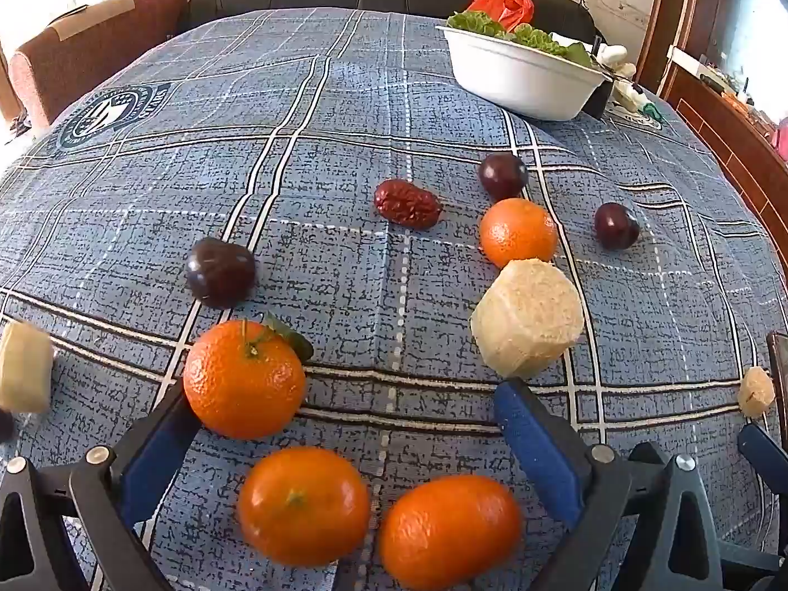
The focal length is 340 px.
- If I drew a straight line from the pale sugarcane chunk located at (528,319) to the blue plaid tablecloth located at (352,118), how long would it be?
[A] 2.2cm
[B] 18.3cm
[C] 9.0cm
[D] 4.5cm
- [B]
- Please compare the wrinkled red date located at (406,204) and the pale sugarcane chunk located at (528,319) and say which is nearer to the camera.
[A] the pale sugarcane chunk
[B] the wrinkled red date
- [A]
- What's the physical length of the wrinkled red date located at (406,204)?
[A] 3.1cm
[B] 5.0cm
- [A]
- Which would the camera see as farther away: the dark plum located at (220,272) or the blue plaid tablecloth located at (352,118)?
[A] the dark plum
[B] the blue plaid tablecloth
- [B]
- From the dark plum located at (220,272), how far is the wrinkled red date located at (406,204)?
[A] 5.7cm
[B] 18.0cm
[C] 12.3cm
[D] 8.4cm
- [D]
